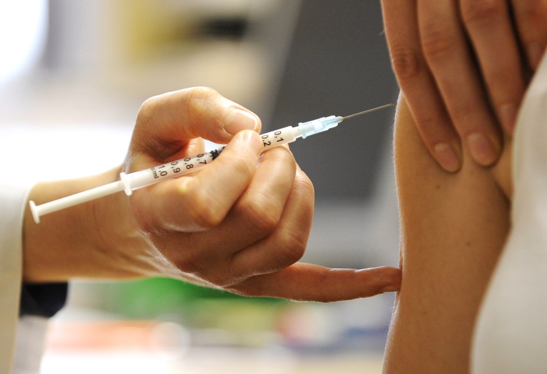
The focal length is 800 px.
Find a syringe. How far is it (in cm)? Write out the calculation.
Location: (187, 164)
Edges: (32, 213), (391, 103)
Size in pixels = √((391 - 32)² + (213 - 103)²) = 375 px
Physical size ≈ 16.0 cm
Distance from the camera = focal length · physical size / size in pixels = 800 · 16.0 / 375 = 34.1 cm
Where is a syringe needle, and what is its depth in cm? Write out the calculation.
Location: (367, 111)
Edges: (340, 121), (394, 103)
Size in pixels = √((394 - 340)² + (121 - 103)²) = 57 px
Physical size ≈ 2.5 cm
Distance from the camera = focal length · physical size / size in pixels = 800 · 2.5 / 57 = 35.1 cm
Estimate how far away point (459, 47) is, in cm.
28.5
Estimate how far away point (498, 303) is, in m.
0.254
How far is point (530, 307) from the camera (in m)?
0.250
